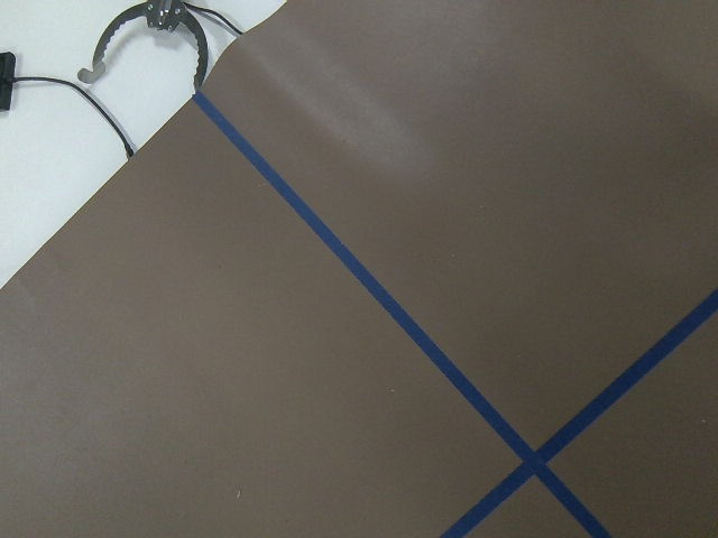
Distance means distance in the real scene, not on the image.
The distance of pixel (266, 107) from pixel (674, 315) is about 34.8 cm.
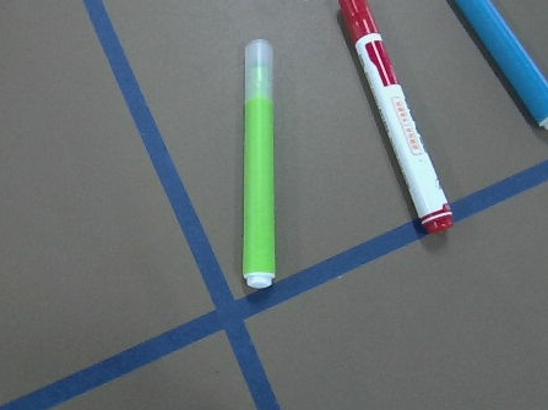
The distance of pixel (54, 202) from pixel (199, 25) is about 12.8 cm.
